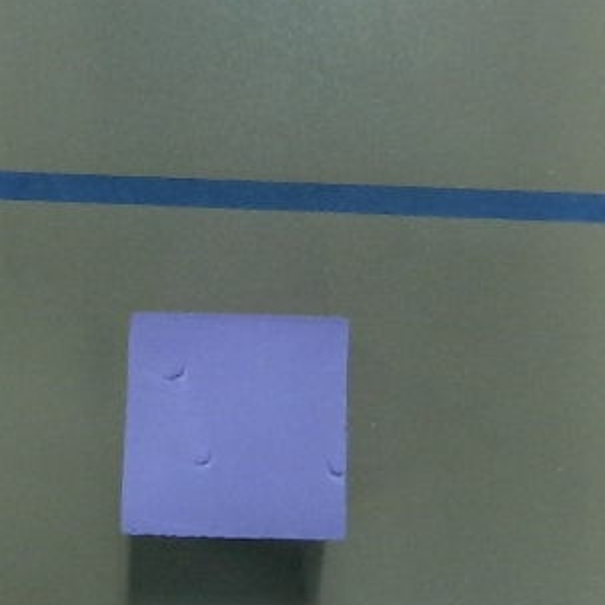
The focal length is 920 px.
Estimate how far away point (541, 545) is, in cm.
30.7
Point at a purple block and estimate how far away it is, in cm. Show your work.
Position in the image: (237, 395)
Edge pixels: (233, 535), (239, 315)
Apparent size = √((239 - 233)² + (535 - 315)²) = 220 px
Actual size ≈ 6.0 cm
Depth = focal length × actual size / apparent size = 920 × 6.0 / 220 = 25.1 cm
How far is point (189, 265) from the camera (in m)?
0.319
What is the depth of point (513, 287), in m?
0.315
